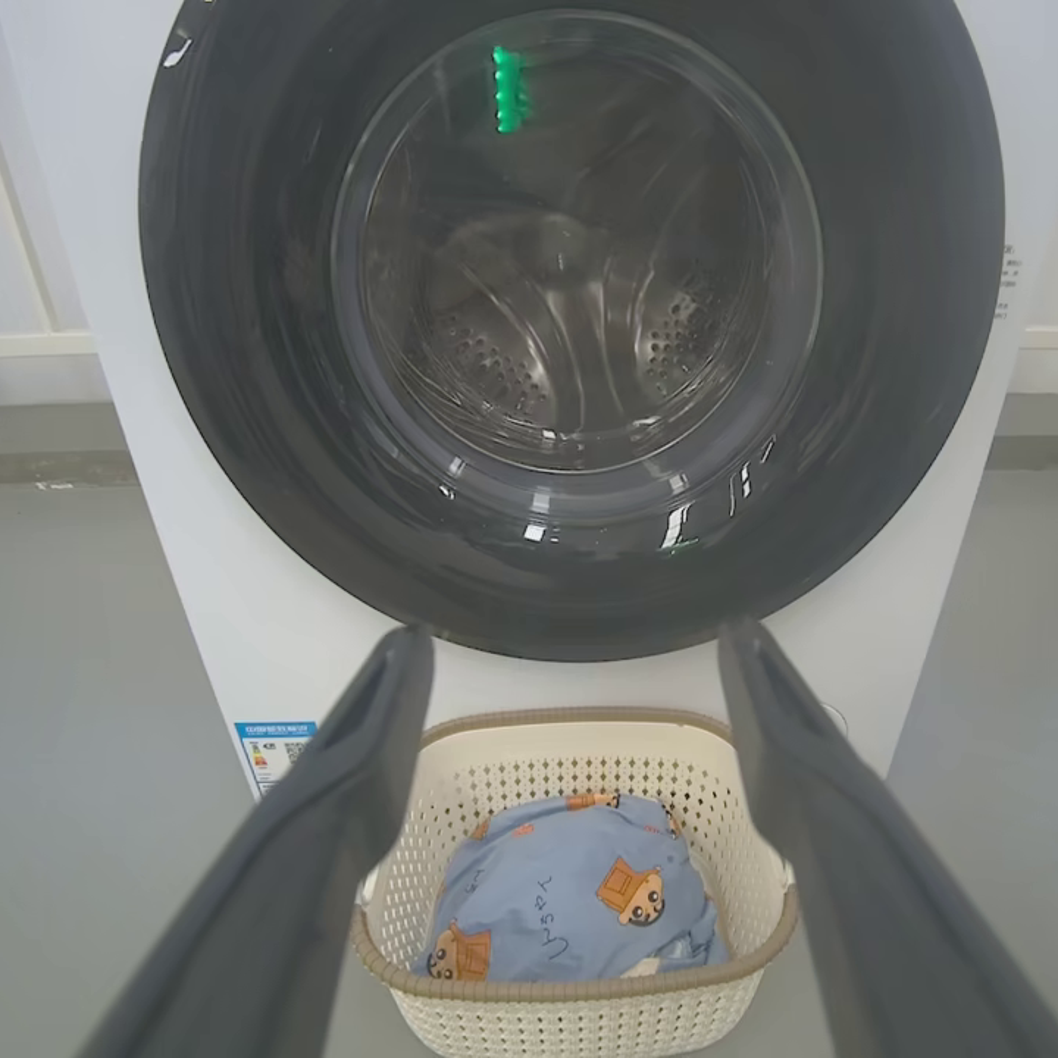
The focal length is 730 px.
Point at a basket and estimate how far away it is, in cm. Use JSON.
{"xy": [509, 758], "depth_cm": 59.1}
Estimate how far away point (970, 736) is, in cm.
73.9
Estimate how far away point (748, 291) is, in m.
0.469
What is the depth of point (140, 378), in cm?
43.8
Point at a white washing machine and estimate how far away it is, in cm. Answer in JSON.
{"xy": [554, 274], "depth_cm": 47.2}
